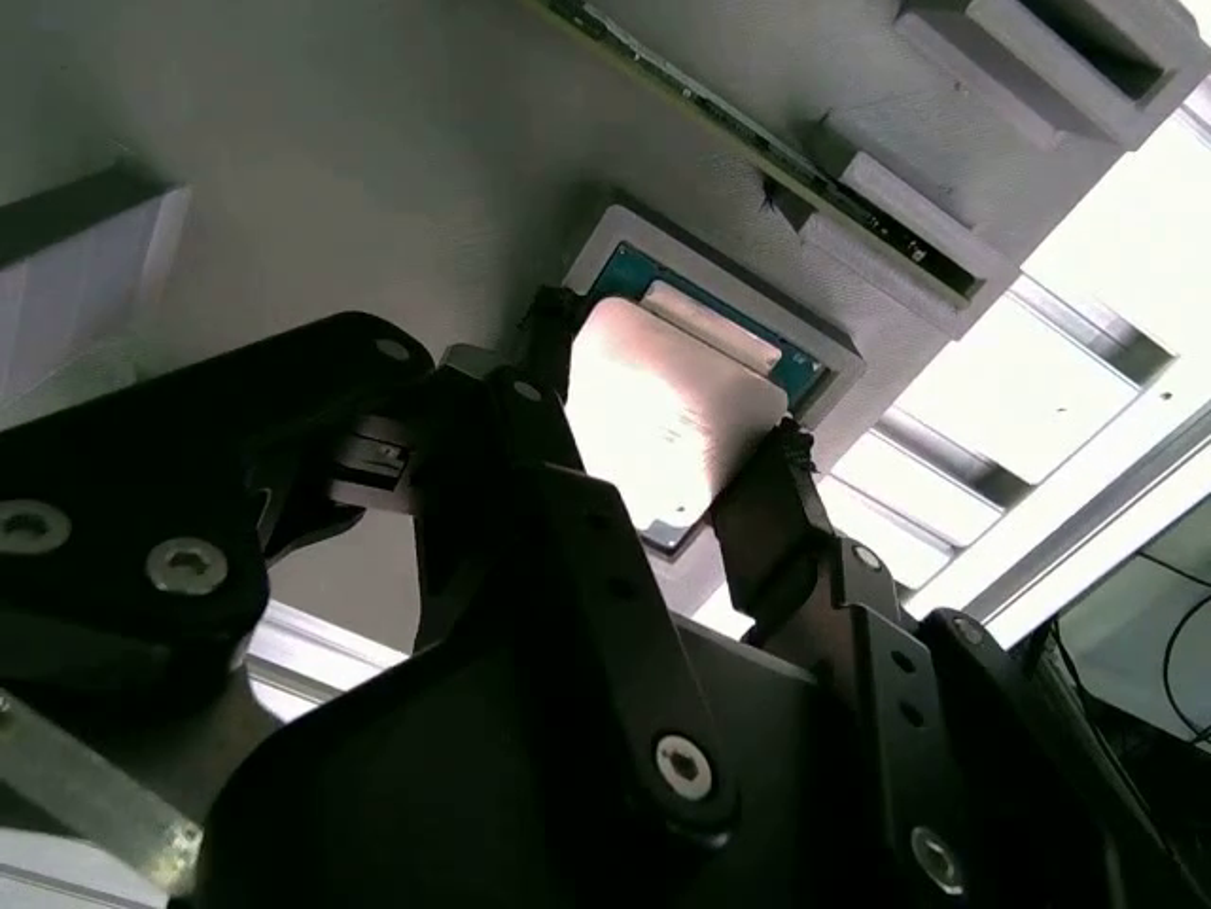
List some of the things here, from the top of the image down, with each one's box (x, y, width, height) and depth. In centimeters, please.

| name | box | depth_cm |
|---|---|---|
| gray plastic block | [897, 0, 314, 150] | 10.8 |
| gray plastic block | [808, 123, 210, 214] | 11.3 |
| gray plastic block | [770, 189, 237, 150] | 12.1 |

